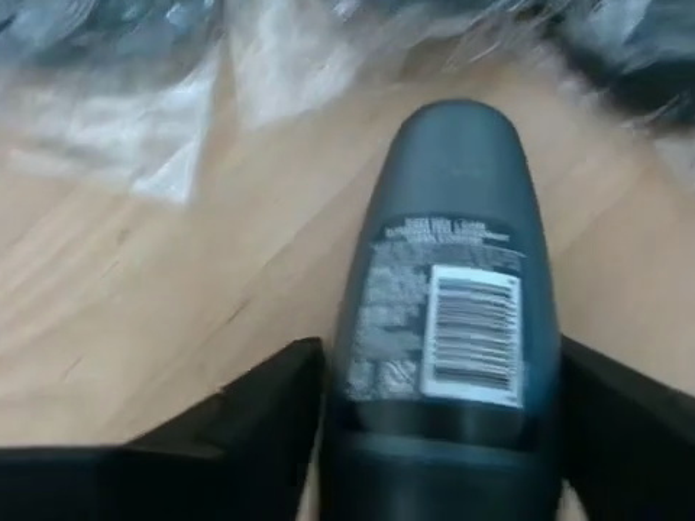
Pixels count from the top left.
Question: Point column 210, row 437 from the dark grey bottle @ column 449, row 303, distance? Use a full sentence.
Answer: From point column 210, row 437 to the dark grey bottle @ column 449, row 303 it is 1.7 in.

Question: point column 640, row 102 or point column 210, row 437 nearer to camera
Use a full sentence.
Answer: When point column 640, row 102 and point column 210, row 437 are compared by distance to the camera, the closer is point column 210, row 437.

Question: Of the two, the dark grey bottle @ column 449, row 303 and point column 168, row 74, which is closest to the camera? Use a full sentence.
Answer: Of the dark grey bottle @ column 449, row 303 and point column 168, row 74, the lower depth value goes to the dark grey bottle @ column 449, row 303.

Question: Between point column 587, row 184 and point column 168, row 74, what's the distance? Use a full sentence.
Answer: The estimated distance from point column 168, row 74 to point column 587, row 184 is 3.8 in.

Question: Along the viewing direction, how far away is point column 36, row 230? Use a full sentence.
Answer: The estimated depth of point column 36, row 230 from the camera is 4.5 in.

Question: Need depth of point column 587, row 184 from the camera. Use a full sentence.
Answer: Point column 587, row 184 has a depth from the camera of 3.8 in.

Question: I want to know how far point column 640, row 102 is from point column 36, row 230. Use a full sentence.
Answer: The distance of point column 640, row 102 from point column 36, row 230 is about 5.4 in.

